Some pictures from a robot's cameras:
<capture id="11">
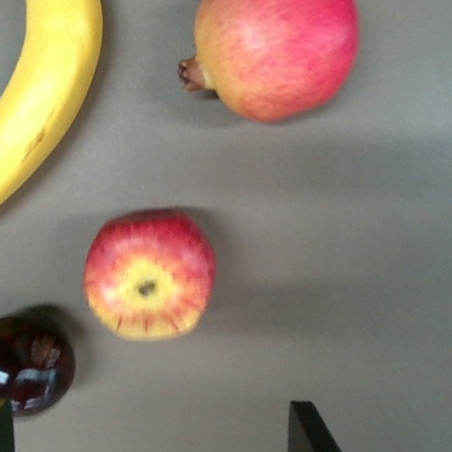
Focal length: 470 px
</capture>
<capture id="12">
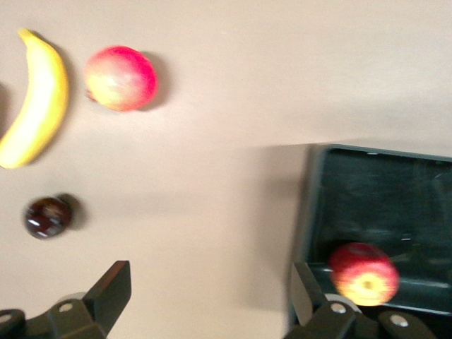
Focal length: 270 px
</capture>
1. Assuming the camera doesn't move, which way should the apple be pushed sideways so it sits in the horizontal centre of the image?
left
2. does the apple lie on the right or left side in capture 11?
left
